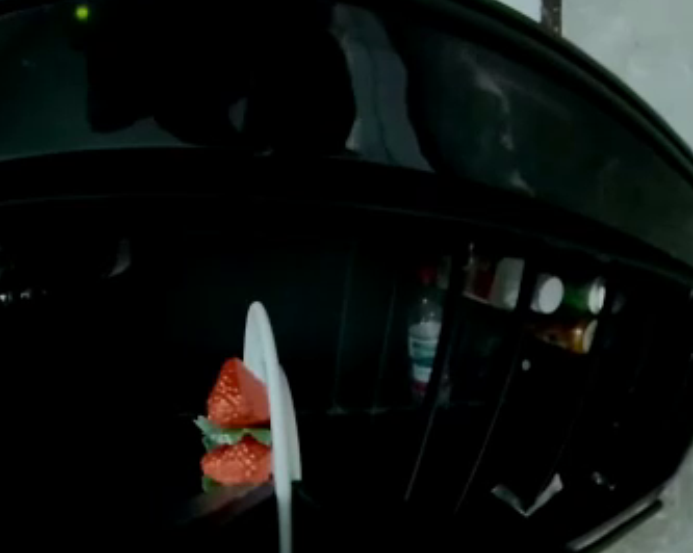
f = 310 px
Q: Of point <519, 371> and point <354, 325>, which sits deeper in the scene?
Options: point <354, 325> | point <519, 371>
A: point <519, 371>
Q: Does point <527, 300> appear deeper in the image than point <317, 300>?
Options: Yes | No
A: No
Q: Between point <309, 275> and point <519, 371>, what's the distance?
Options: 9.8 inches | 18.4 inches
A: 18.4 inches
Q: Find the depth of point <313, 335>.
Options: 26.5 inches | 16.7 inches | 10.6 inches
A: 16.7 inches
Q: What's the z-distance of point <562, 327> from the camera?
Options: 6.8 inches | 17.8 inches | 11.0 inches
A: 17.8 inches
Q: How far is point <309, 275> from where the picture was taken?
Options: 16.0 inches | 8.0 inches
A: 16.0 inches
